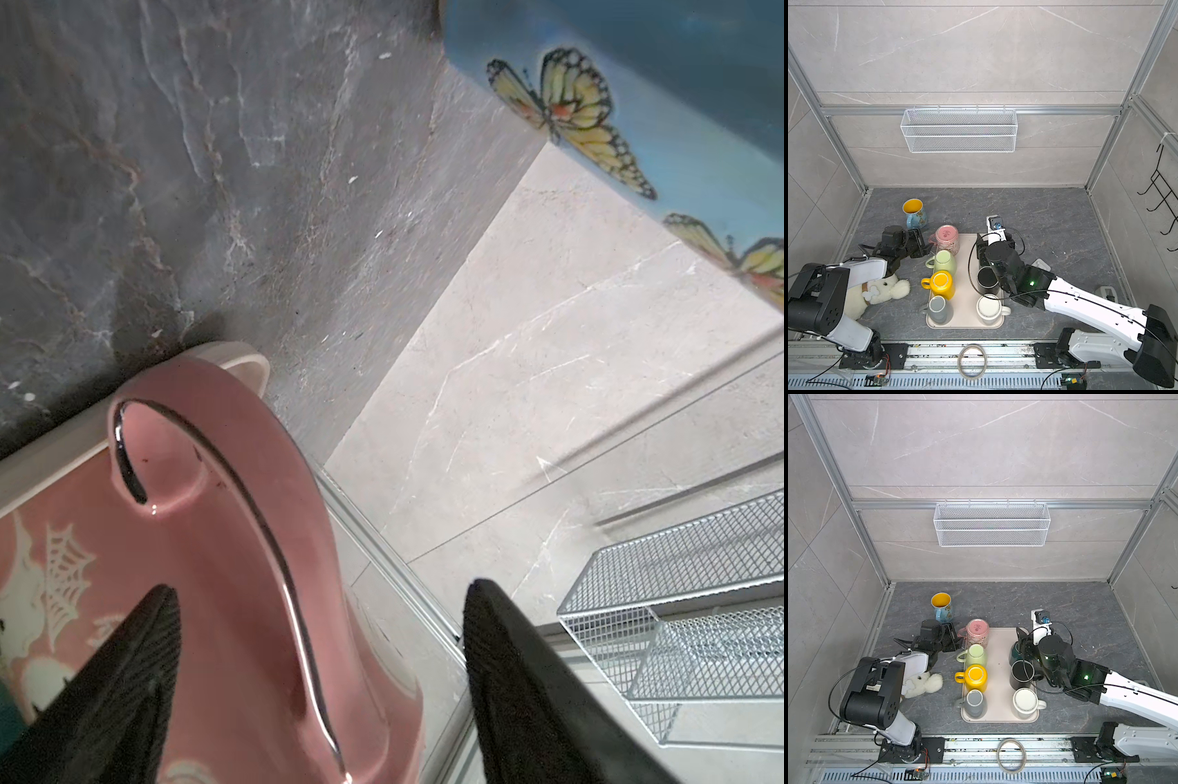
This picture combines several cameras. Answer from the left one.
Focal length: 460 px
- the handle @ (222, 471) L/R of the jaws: Left.
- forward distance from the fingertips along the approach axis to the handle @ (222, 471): 1 cm.
